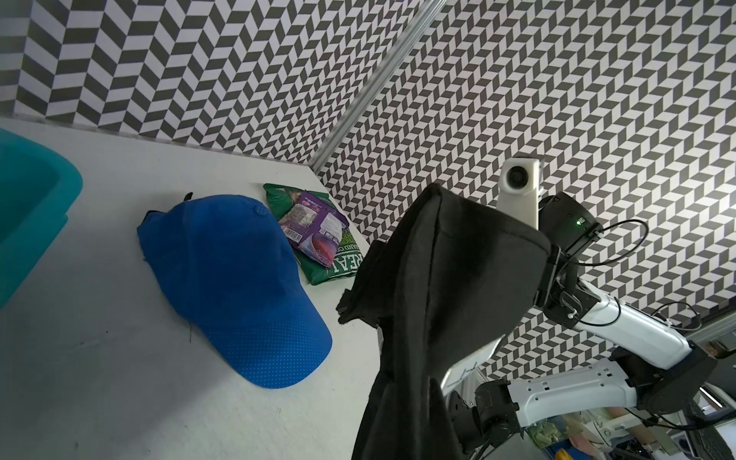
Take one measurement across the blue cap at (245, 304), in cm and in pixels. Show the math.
Physical size ≈ 26.6 cm
Edges: (189, 200), (289, 386)
Apparent size = √((289 - 189)² + (386 - 200)²) = 211 px
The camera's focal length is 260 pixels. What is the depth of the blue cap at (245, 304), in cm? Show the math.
Distance from the camera = focal length · physical size / apparent size = 260 · 26.6 / 211 = 32.8 cm
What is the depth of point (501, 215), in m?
0.12
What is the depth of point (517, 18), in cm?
61.3
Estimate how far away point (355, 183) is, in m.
0.83
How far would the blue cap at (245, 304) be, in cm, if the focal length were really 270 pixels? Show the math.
Distance from the camera = focal length · physical size / apparent size = 270 · 26.6 / 211 = 34.0 cm
